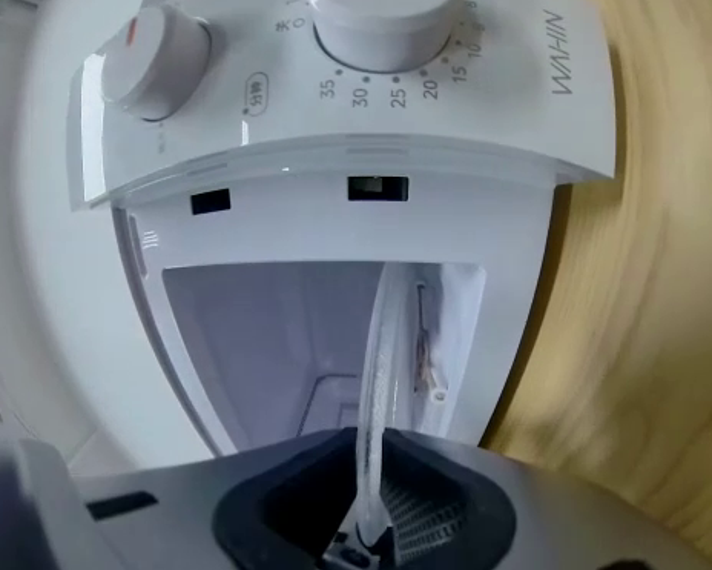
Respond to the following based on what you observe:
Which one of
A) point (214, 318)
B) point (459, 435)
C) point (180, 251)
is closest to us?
point (180, 251)

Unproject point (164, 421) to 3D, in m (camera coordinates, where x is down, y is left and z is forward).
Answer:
(0.530, 0.805, 0.706)

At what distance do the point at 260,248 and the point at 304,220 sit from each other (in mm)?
25

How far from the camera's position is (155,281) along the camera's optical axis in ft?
0.384

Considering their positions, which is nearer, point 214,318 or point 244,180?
point 244,180

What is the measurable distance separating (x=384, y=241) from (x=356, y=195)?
2.2cm

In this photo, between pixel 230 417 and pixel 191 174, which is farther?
pixel 230 417

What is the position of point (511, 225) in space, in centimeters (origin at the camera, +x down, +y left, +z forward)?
(-2.8, -6.6, 8.8)

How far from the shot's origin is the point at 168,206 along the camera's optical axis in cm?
10.2

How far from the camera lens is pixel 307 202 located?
0.096m

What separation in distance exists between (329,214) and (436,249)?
48 millimetres

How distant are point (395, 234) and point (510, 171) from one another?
54 millimetres

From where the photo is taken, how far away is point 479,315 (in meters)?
0.103

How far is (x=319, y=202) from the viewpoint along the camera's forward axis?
95 mm

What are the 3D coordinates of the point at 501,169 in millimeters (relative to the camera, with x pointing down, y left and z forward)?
(-48, -56, 80)

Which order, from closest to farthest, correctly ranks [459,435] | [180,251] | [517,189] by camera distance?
[517,189] → [180,251] → [459,435]

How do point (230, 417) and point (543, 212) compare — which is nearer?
point (543, 212)

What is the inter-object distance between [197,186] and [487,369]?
177 millimetres

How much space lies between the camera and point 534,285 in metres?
0.094

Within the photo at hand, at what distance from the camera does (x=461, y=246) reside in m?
0.094

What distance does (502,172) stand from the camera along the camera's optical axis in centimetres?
8.0

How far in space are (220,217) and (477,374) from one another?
0.514 feet

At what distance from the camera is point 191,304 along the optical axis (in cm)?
13.7
